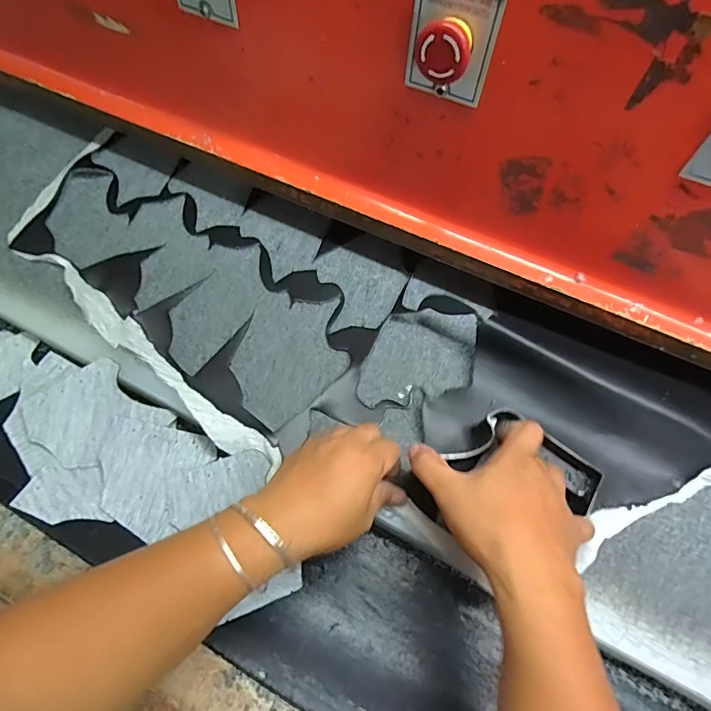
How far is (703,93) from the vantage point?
11.20 inches

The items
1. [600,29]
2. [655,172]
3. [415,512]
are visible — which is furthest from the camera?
[415,512]

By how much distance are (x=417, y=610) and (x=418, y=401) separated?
0.587ft

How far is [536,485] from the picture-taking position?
0.33 meters

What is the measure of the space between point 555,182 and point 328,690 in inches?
16.96

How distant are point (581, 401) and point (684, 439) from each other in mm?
94

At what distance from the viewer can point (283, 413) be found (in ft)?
1.42

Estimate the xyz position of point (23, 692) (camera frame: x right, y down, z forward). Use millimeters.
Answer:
(-175, 177, 245)

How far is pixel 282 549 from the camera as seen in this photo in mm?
308

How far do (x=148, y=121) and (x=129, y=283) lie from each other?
18.8 cm

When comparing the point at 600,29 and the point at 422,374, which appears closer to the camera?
the point at 600,29

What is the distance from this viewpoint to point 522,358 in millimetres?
434

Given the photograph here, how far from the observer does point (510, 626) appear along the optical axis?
0.890 ft

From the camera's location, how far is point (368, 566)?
0.41 metres

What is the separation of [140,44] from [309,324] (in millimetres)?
354

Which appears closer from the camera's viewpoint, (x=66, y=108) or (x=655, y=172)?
(x=655, y=172)

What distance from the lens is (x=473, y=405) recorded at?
0.44 meters

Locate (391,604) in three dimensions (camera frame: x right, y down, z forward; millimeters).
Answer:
(31, 212, 397)

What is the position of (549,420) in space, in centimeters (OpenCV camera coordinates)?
(18.3, 6.2, 43.8)

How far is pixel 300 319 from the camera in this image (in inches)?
19.13

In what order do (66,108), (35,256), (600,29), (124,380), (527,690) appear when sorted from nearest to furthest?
(527,690), (600,29), (124,380), (35,256), (66,108)

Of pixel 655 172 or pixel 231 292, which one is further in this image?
pixel 231 292

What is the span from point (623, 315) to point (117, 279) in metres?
0.50
